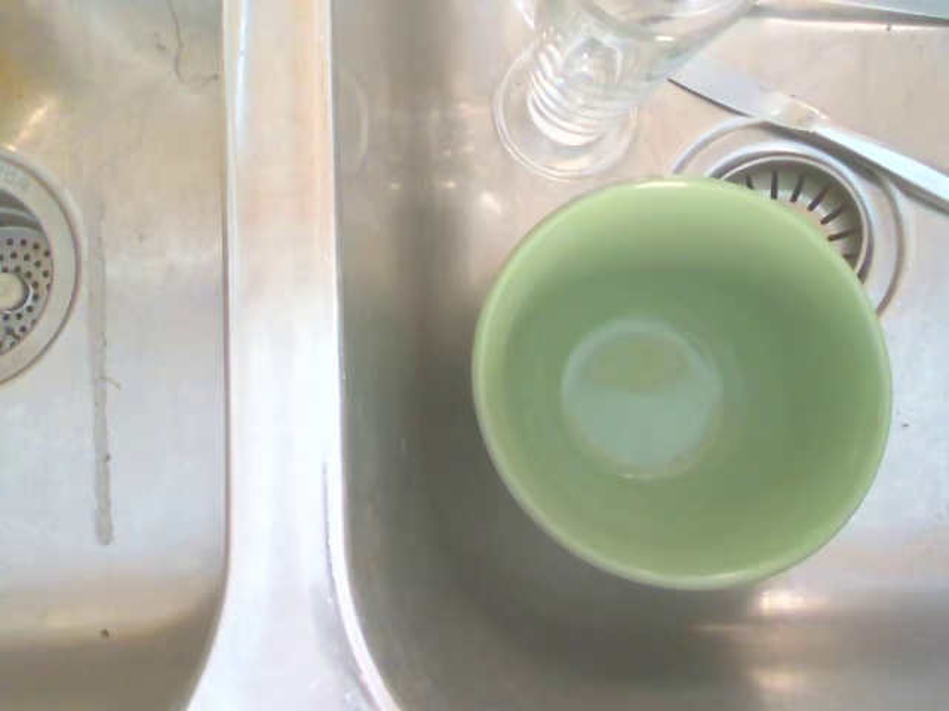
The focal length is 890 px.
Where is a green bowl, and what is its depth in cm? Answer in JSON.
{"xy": [684, 366], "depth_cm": 41.0}
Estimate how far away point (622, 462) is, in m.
0.405
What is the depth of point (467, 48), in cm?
43.5
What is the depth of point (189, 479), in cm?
42.3
